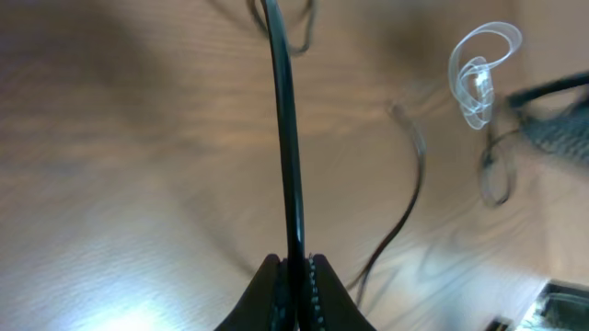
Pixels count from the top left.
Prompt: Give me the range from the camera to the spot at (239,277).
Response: 24.9cm

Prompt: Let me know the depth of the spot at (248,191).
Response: 25.9cm

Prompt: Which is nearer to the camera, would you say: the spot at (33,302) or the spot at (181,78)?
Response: the spot at (33,302)

